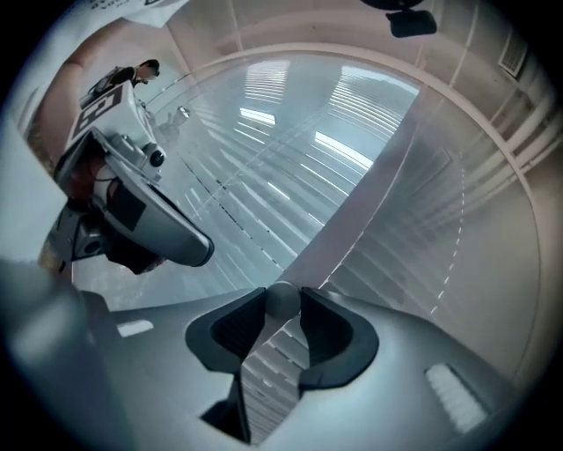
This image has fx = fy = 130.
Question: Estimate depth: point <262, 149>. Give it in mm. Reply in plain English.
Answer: Point <262, 149> has a depth from the camera of 231 millimeters.

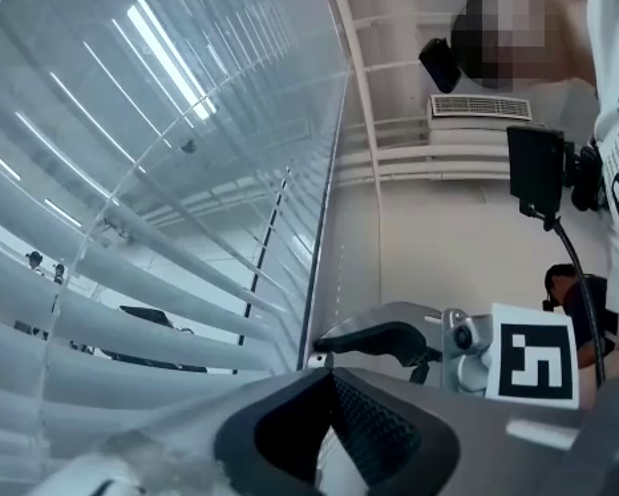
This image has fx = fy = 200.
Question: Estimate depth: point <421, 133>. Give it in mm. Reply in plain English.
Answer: Point <421, 133> has a depth from the camera of 1190 millimeters.

